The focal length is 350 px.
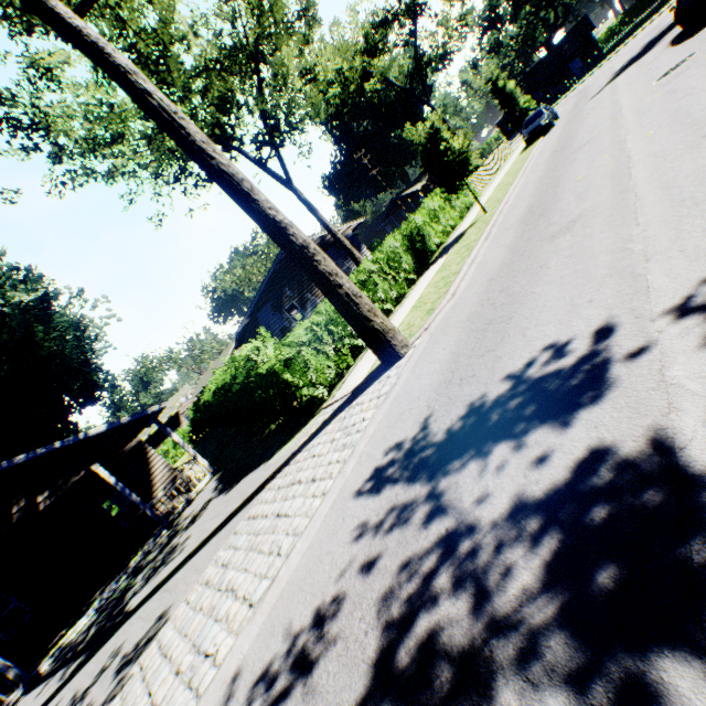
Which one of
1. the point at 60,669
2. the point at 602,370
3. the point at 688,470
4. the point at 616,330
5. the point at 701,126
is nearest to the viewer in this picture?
the point at 688,470

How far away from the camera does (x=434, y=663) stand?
258cm

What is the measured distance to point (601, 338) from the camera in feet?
13.1

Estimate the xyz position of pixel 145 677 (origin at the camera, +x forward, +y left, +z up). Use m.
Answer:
(5.54, 3.26, -5.09)

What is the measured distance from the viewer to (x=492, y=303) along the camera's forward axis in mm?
7180

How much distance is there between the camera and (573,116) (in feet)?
70.0

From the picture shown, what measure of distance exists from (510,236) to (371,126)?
217ft

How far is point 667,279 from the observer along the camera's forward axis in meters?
3.94

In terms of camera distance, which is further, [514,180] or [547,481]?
[514,180]

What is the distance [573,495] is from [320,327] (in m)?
9.55

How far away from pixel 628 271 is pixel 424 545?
4.29m

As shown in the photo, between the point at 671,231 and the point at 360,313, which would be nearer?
the point at 671,231

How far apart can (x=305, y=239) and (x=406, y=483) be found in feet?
19.7

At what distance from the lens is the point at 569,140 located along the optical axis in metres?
15.6

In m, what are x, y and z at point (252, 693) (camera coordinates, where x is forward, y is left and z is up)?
(3.65, 1.04, -3.52)

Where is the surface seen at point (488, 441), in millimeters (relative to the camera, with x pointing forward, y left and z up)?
(4012, -1536, -1009)

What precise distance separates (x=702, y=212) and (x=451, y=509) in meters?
4.83

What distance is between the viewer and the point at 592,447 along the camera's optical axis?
3000mm

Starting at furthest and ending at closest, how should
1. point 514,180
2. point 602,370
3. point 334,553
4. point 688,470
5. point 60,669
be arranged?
point 514,180 > point 60,669 > point 334,553 > point 602,370 > point 688,470

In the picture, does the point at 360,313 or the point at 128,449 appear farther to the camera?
the point at 128,449

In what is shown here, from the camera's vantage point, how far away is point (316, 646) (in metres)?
3.51

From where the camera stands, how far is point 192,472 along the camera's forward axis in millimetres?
17156

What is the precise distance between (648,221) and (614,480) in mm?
4591
